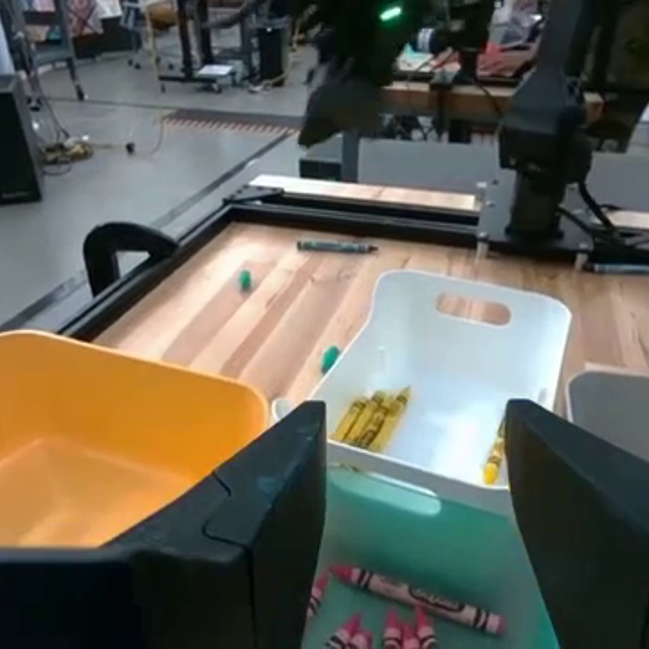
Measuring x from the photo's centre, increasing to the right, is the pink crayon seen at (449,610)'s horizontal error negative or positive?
Positive
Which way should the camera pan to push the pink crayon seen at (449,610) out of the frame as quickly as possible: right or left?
Left
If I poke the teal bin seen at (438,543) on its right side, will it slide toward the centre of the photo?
Yes
